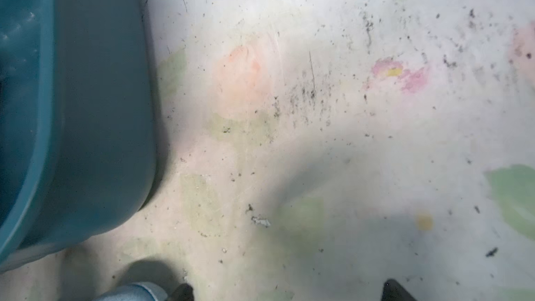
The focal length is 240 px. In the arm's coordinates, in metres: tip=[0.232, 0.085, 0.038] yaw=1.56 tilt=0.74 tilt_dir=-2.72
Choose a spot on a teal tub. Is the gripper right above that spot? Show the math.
Teal tub: pixel (42, 8)
Going straight down, the gripper lands at: (301, 271)
Error right in the picture ~ -0.092 m
Error up in the picture ~ 0.108 m
Picture right, in the arm's axes = (cos(yaw), sin(yaw)) = (cos(1.56), sin(1.56)) = (0.011, 1.000)
Picture up, in the arm's axes = (-sin(yaw), cos(yaw)) = (-1.000, 0.011)
Move = error right * picture right + error up * picture up = -0.092 * (0.011, 1.000) + 0.108 * (-1.000, 0.011) = (-0.109, -0.091) m
Goal = tip + move = (0.232, 0.085) + (-0.109, -0.091) = (0.123, -0.006) m
Length of the move = sqrt((-0.109)**2 + (-0.091)**2) = 0.142 m
Lined up (within 0.02 m)? 0.142 >= 0.02, so no
